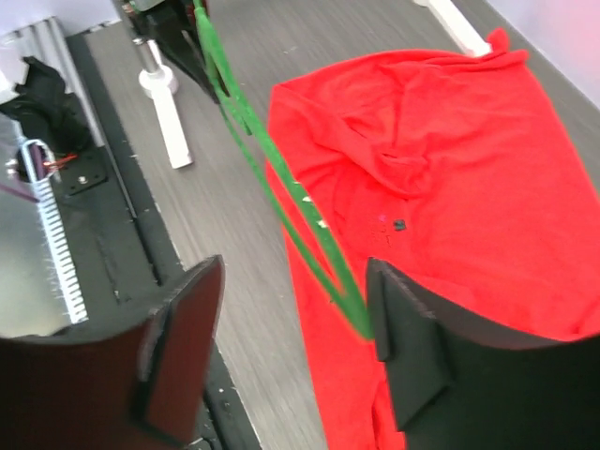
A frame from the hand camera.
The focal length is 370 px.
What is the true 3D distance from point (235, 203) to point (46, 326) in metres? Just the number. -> 0.315
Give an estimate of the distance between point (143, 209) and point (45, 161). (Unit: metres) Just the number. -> 0.201
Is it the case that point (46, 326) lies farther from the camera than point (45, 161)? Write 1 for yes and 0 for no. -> 0
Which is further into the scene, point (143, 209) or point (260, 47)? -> point (260, 47)
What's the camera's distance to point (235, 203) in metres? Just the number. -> 0.564
